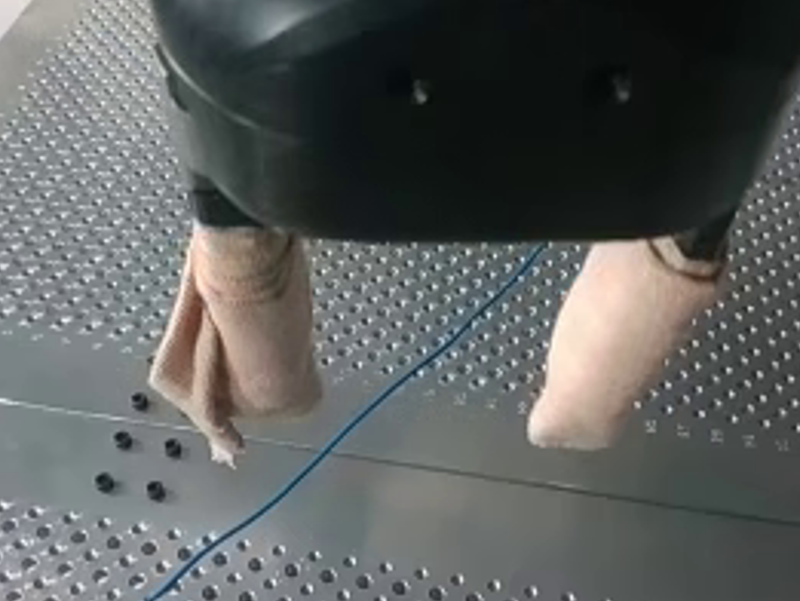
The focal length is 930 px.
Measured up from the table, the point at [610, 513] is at 0.000 metres.
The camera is 0.467 metres above the table.
